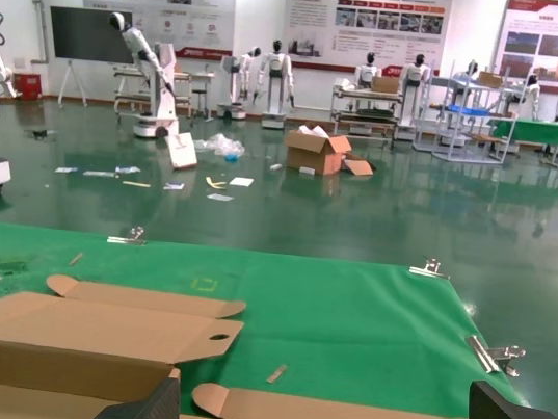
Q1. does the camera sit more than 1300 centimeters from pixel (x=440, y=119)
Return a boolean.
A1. false

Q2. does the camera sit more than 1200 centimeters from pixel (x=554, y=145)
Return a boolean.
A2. false

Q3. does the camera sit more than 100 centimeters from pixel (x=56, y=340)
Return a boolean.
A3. false

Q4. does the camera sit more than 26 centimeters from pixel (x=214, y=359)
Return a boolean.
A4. true

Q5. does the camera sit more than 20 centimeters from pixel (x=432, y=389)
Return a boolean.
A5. true

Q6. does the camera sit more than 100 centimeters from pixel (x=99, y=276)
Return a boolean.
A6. false

